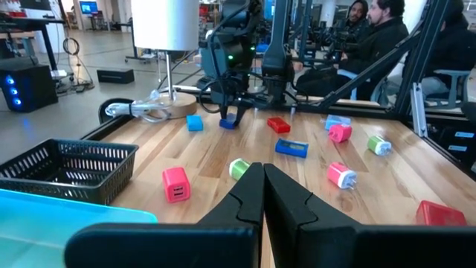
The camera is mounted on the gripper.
Operator: From where the camera stands, is the pink cube at (175, 182) or the black slotted bin at (78, 170) closer?
Robot: The closer one is the pink cube.
Operator: What size is the pink cube at (175, 182) along its longest edge?
Robot: I'd put the pink cube at (175, 182) at 1.9 inches.
Operator: Looking at the pink cube at (175, 182), how wide is it?
Robot: 1.4 inches
